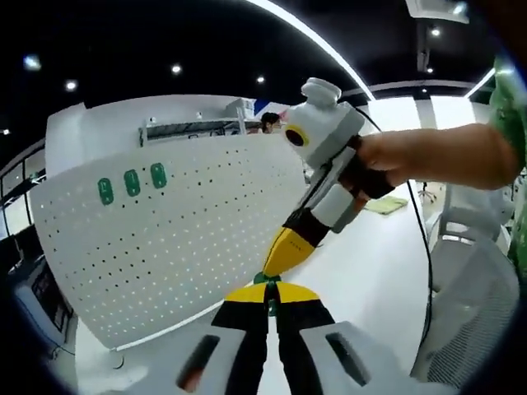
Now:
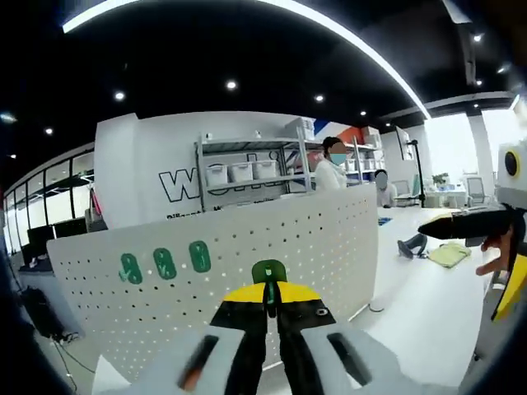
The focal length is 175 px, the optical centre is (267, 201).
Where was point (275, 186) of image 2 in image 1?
hidden
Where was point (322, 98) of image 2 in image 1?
[263, 79]
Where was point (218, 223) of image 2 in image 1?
[172, 151]
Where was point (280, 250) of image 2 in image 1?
[217, 173]
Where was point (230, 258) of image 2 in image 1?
[180, 178]
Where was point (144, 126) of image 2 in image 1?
[92, 115]
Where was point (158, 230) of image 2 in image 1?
[130, 156]
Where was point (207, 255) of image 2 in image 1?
[164, 174]
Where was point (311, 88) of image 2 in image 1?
[255, 71]
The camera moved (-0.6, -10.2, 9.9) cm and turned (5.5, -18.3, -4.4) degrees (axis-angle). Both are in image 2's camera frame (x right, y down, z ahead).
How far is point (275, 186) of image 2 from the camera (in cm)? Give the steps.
Match in image 1: hidden, so can't triangulate
Depth by eye: about 302.8 cm
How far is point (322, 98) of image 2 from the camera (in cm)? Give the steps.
Match in image 1: (263, 79)
Lens distortion: too large to triangulate
Depth by eye: about 296.9 cm
